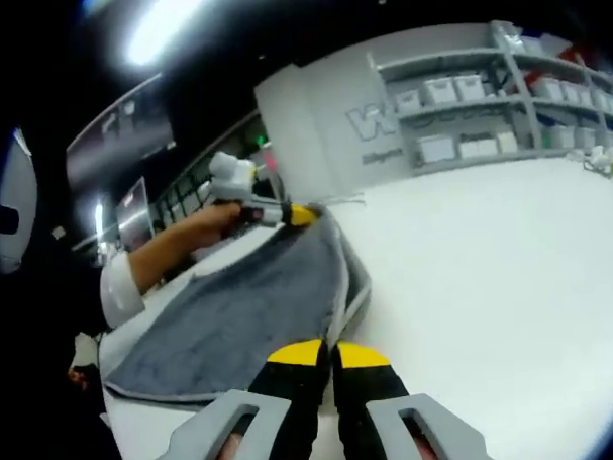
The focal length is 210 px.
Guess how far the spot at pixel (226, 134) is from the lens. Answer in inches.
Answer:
148.2 in
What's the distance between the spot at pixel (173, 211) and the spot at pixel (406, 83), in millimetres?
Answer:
5955 mm
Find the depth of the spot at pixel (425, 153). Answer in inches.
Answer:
74.4 in
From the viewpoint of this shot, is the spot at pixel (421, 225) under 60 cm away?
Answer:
yes
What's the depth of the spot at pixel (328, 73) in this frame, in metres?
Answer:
2.360 m
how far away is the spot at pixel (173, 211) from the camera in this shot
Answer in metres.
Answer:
5.131 m
